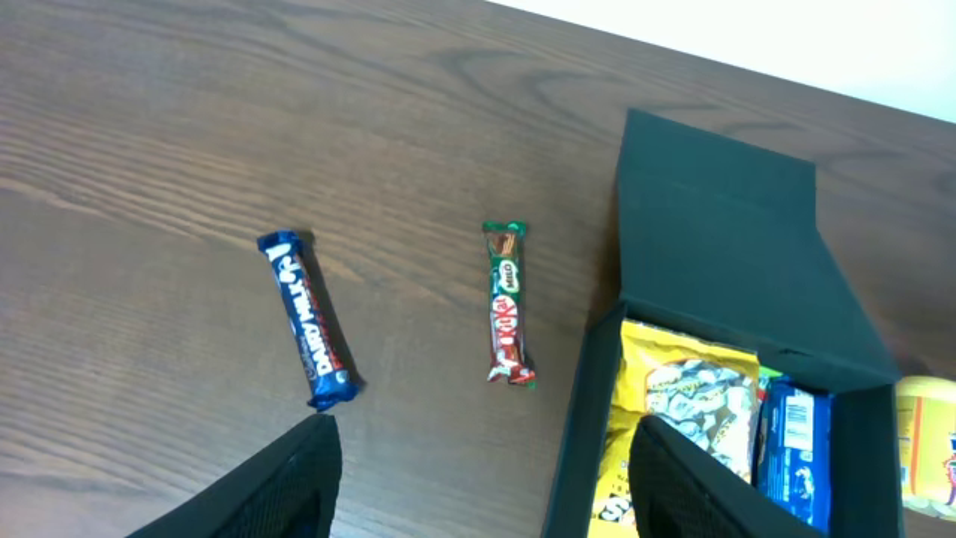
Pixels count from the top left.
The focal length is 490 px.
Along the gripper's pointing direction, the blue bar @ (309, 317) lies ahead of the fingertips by 23 centimeters.
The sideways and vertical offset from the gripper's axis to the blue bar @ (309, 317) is 13 centimeters to the left and 12 centimeters down.
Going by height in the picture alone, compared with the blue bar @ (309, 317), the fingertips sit lower.
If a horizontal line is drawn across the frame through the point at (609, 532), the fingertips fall above it.
